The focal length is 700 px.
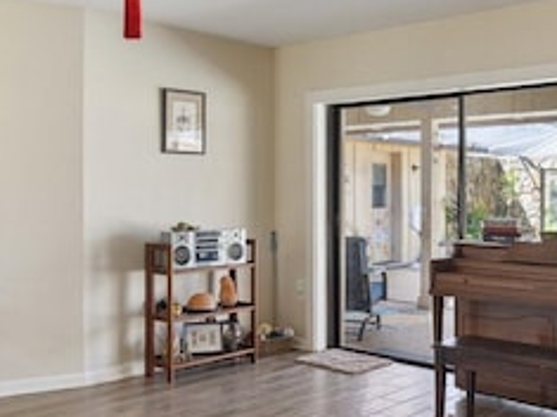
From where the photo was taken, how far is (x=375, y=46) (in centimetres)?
546

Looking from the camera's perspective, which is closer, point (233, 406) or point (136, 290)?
point (233, 406)

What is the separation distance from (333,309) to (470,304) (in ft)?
6.01

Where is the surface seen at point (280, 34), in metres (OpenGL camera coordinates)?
(0.05, 1.39, -5.69)

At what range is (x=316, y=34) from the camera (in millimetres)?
5666

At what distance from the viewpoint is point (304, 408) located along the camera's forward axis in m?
4.29

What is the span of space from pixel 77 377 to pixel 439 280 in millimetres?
2624

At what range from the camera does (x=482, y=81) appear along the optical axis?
4774 mm

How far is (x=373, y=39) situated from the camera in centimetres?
547

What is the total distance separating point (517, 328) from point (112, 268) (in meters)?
2.89

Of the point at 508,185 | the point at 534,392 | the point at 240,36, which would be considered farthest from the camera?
the point at 240,36

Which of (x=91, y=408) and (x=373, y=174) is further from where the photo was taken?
(x=373, y=174)

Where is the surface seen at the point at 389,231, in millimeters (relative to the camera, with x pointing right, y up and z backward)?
(954, -193, -5783)

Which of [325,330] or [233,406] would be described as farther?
[325,330]

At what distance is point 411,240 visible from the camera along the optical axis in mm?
5542

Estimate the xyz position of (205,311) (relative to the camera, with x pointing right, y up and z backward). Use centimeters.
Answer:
(-52, -77, -526)

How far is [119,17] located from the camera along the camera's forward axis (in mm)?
5231

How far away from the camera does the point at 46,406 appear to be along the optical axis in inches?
178

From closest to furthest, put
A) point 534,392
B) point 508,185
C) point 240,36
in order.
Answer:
point 534,392, point 508,185, point 240,36

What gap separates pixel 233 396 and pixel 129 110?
223cm

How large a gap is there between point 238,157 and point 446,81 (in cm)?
191

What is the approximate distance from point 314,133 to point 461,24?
1570 mm

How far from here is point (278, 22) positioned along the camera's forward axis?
17.3 feet
